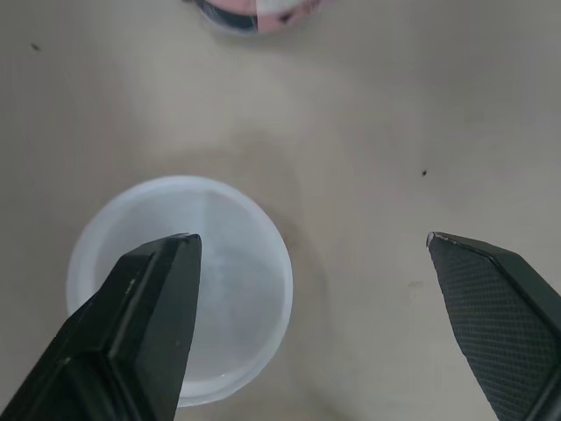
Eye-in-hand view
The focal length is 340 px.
What distance separates the point at (308, 104) from the camera (cm)? Round it. -> 12 cm
I want the one farther from the camera, the point at (294, 388) or the point at (475, 332). -> the point at (294, 388)
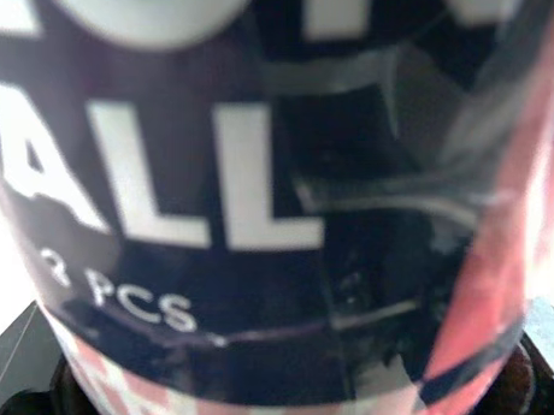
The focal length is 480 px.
What distance separates the point at (516, 11) from the camera (cm)? Round it. -> 4 cm
I want the one farther from the camera, the point at (522, 360) or the point at (64, 72). -> the point at (522, 360)
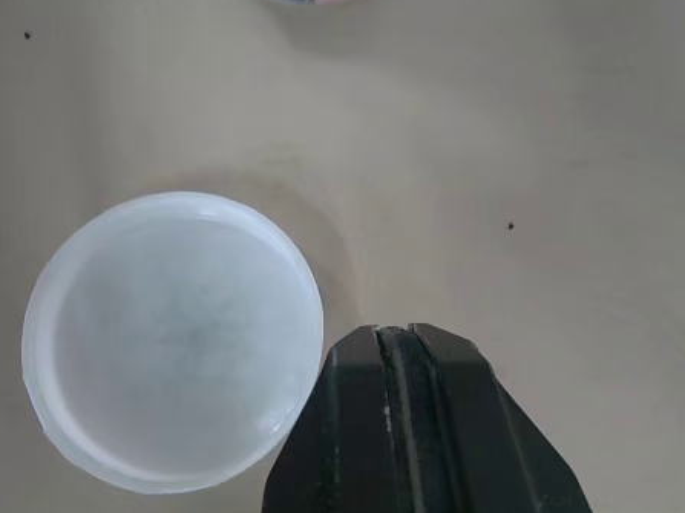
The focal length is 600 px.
What distance separates the point at (458, 230) from the camera (cm)? Round it. -> 15 cm
I want the one farther from the camera, the point at (557, 202) or the point at (212, 487). -> the point at (557, 202)
